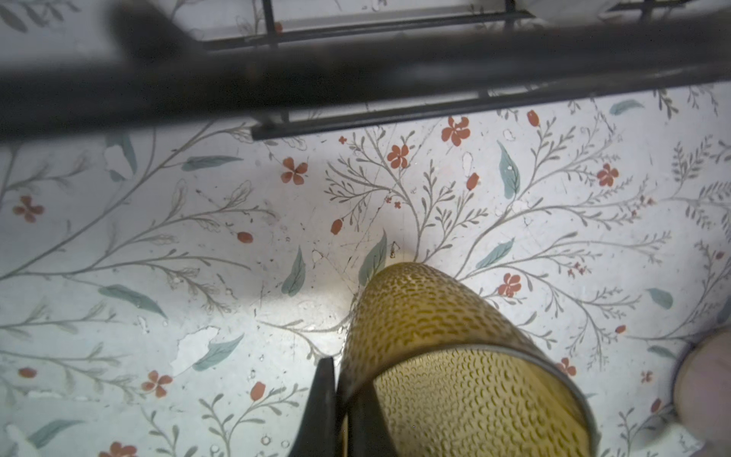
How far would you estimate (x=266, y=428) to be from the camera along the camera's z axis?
5.91 inches

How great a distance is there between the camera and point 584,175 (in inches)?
6.05

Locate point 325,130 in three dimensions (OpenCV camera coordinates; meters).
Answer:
(-0.012, -0.047, 0.134)

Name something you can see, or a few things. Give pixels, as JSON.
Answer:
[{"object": "amber tumbler", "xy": [455, 356]}]

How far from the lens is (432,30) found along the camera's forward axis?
0.435 feet

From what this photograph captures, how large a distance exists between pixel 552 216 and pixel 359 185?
120 millimetres

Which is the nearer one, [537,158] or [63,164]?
[63,164]

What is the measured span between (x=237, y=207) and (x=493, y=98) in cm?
15.0

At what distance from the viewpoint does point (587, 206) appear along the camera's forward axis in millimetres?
156

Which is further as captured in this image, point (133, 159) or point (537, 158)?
point (537, 158)

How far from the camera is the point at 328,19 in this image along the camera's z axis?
4.96 inches

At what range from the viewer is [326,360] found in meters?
0.086

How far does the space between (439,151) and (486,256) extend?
6.6 centimetres

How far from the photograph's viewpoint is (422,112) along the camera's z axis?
0.453 feet

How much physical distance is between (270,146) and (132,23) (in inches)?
3.10

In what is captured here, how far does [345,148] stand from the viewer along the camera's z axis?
0.447 feet

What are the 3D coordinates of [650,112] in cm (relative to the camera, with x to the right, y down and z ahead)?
(18.1, -6.4, 15.3)
